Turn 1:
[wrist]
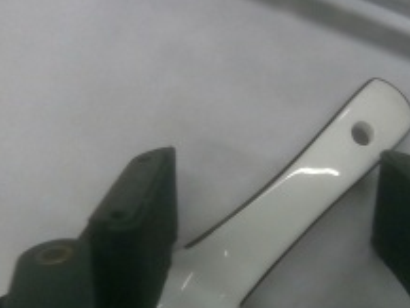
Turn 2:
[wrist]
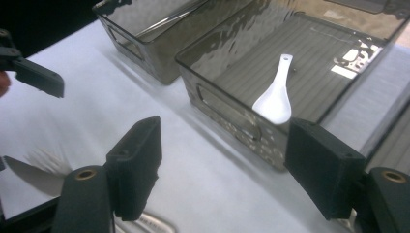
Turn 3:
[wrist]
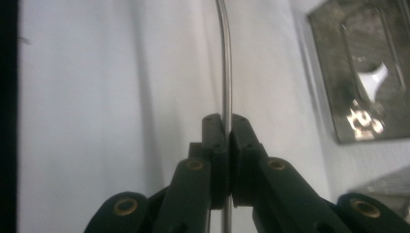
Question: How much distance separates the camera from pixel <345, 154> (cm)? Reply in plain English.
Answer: Seen from the camera, pixel <345, 154> lies at a depth of 21.5 cm.

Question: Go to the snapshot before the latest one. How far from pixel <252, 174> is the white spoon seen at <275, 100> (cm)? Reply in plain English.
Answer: The estimated distance from pixel <252, 174> to the white spoon seen at <275, 100> is 9.0 cm.

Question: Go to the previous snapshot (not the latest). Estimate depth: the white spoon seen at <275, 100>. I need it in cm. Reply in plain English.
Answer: The scene depth at the white spoon seen at <275, 100> is 24.7 cm.

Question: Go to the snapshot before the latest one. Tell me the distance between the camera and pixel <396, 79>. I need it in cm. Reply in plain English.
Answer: Measured from the camera, pixel <396, 79> is 25.5 cm away.

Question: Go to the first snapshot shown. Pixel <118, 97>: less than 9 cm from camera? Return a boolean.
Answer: false

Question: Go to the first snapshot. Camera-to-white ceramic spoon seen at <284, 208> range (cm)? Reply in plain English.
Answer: The scene depth at the white ceramic spoon seen at <284, 208> is 10.6 cm.

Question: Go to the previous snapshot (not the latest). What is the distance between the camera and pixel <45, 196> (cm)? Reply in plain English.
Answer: Seen from the camera, pixel <45, 196> lies at a depth of 23.8 cm.

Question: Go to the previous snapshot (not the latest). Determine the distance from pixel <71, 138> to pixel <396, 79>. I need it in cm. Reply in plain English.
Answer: The distance from pixel <71, 138> to pixel <396, 79> is 42.0 cm.

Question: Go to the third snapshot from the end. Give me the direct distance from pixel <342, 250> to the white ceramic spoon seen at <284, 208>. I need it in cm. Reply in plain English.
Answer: The distance of pixel <342, 250> from the white ceramic spoon seen at <284, 208> is about 1.9 cm.

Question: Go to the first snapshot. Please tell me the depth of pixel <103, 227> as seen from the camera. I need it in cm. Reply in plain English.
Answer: From the look of it, pixel <103, 227> is 6.5 cm from the camera.

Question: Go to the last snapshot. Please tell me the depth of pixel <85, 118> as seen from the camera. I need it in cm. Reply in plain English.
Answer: Pixel <85, 118> appears at a camera distance of 10.6 cm.

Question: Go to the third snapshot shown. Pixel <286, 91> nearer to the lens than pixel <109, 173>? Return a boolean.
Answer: false

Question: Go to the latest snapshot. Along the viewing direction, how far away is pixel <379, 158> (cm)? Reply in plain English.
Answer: From where the picture was taken, pixel <379, 158> is about 24.8 cm away.

